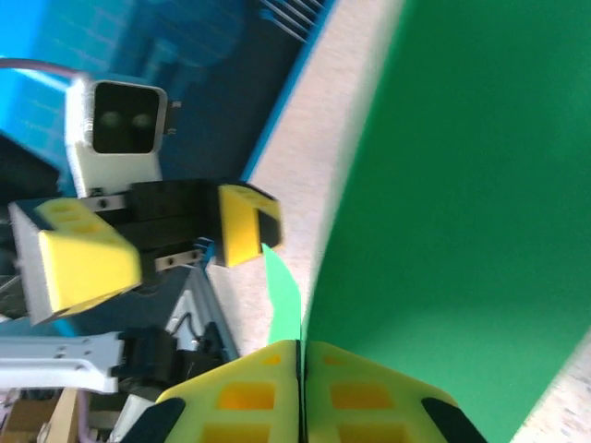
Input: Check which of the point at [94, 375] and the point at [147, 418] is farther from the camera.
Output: The point at [94, 375].
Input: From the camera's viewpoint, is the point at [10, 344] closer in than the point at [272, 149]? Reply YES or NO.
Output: YES.
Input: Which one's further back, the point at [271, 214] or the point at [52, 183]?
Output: The point at [52, 183].
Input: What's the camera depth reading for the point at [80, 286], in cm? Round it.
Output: 15 centimetres.
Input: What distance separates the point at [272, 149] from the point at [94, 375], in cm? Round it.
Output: 45 centimetres.
